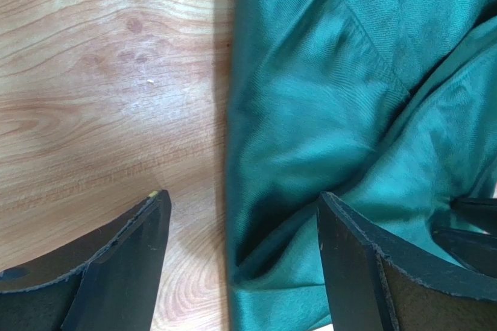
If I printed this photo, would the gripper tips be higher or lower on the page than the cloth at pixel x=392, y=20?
lower
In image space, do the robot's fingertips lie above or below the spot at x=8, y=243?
above
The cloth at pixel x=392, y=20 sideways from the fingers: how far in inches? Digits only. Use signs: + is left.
-3.1
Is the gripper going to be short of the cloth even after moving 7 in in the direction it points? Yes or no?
no
